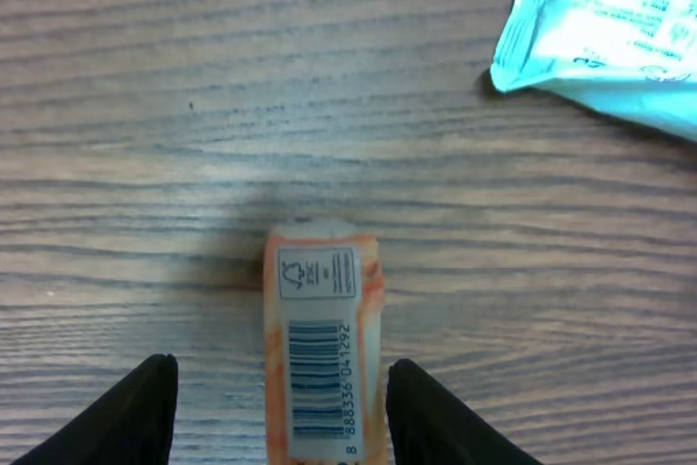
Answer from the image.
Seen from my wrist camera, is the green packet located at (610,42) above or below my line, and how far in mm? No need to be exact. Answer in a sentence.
That's 65 millimeters up, gripper frame.
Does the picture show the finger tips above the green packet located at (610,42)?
No.
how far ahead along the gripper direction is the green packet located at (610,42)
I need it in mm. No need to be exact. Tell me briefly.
Close to 69 millimeters.
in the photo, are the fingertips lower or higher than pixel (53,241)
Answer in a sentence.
The fingertips are lower in the photo.
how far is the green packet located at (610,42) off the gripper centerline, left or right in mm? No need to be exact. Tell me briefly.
Best guess: 97 millimeters to the right.
